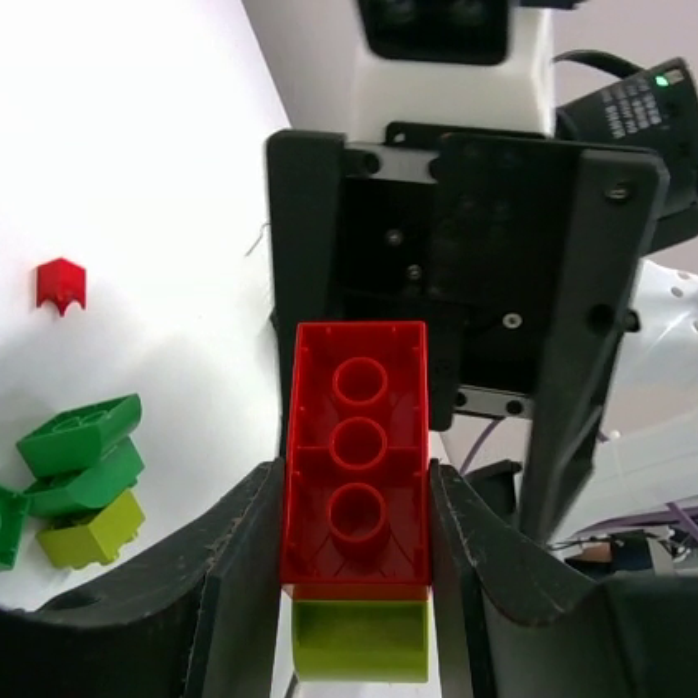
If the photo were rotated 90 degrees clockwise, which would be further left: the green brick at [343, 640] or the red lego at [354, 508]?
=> The green brick
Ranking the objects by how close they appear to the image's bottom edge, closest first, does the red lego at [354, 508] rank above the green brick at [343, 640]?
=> No
